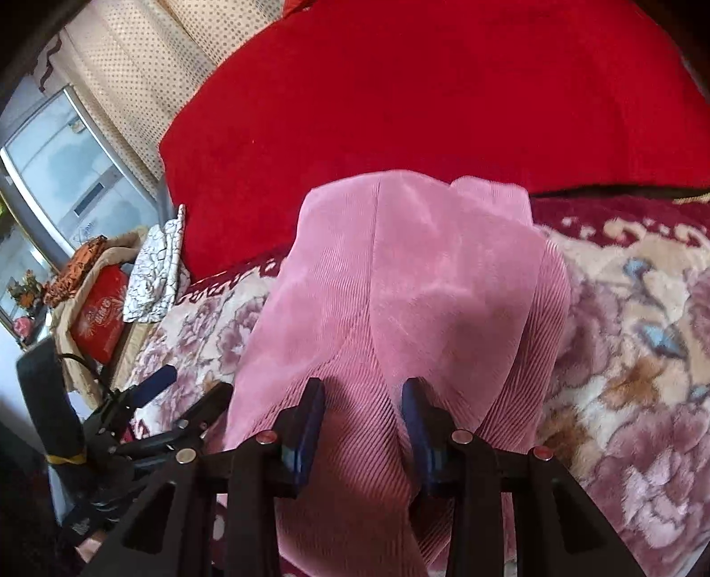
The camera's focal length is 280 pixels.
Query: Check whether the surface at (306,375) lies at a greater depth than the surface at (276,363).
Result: No.
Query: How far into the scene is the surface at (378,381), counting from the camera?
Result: ~112 mm.
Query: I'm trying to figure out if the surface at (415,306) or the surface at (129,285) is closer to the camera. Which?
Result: The surface at (415,306).
